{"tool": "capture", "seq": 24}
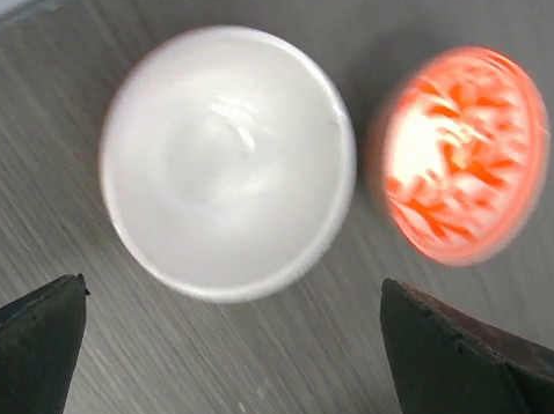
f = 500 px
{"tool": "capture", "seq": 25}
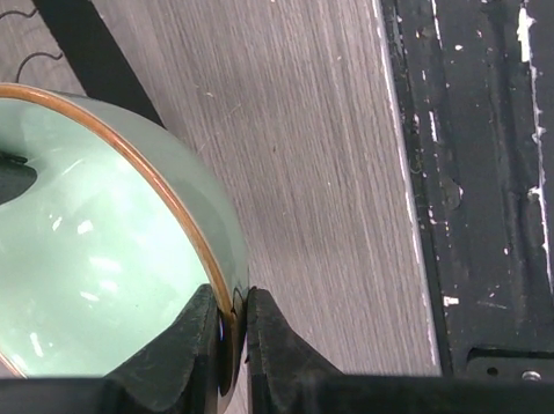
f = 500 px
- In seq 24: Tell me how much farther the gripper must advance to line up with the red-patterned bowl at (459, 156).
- Projected onto the approach axis, the distance from the fingertips to the red-patterned bowl at (459, 156) comes to 156 mm.
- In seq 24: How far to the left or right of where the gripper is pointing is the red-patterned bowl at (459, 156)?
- The side-to-side move that centers the gripper on the red-patterned bowl at (459, 156) is 142 mm right.
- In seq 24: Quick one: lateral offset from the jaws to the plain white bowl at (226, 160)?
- To be in line with the plain white bowl at (226, 160), the fingertips should slide 4 mm left.
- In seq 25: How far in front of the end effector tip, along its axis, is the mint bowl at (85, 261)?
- The forward offset of the mint bowl at (85, 261) from the gripper's fingertips along the gripper's pointing direction is 30 mm.
